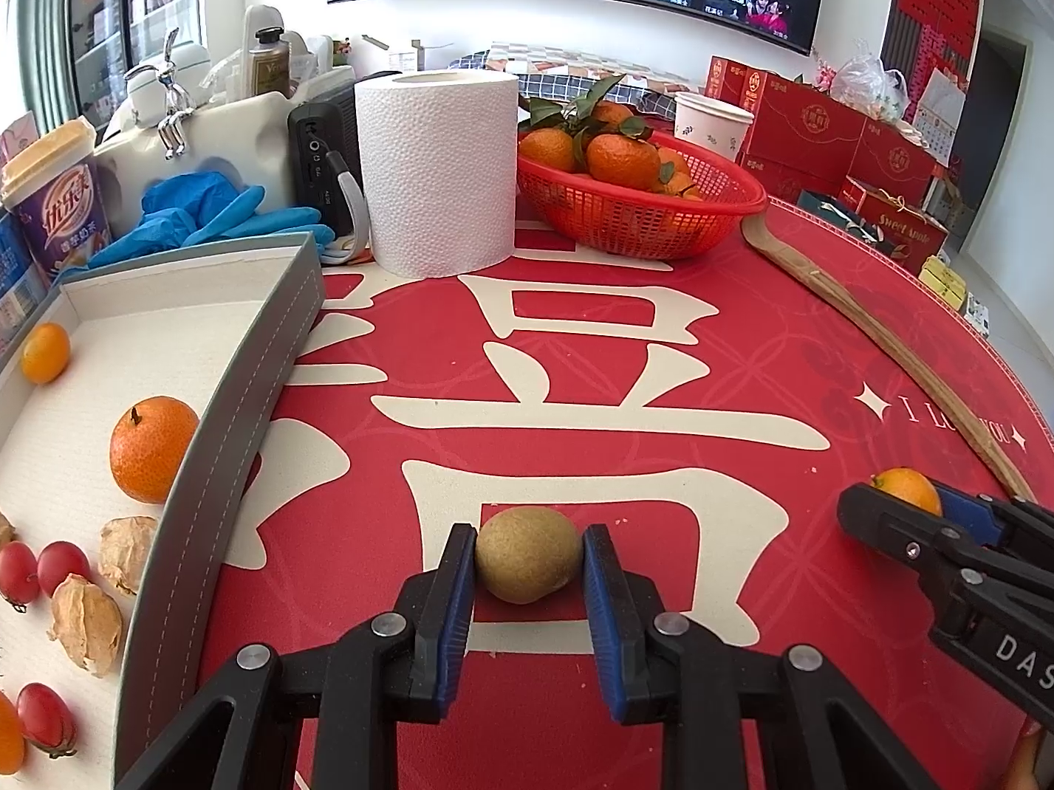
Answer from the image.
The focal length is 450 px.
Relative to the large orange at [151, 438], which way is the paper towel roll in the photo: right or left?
right

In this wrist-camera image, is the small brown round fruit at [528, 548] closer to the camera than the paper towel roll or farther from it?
closer

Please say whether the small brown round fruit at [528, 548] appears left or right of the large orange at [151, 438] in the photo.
right

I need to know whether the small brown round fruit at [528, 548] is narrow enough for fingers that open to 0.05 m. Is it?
Yes.

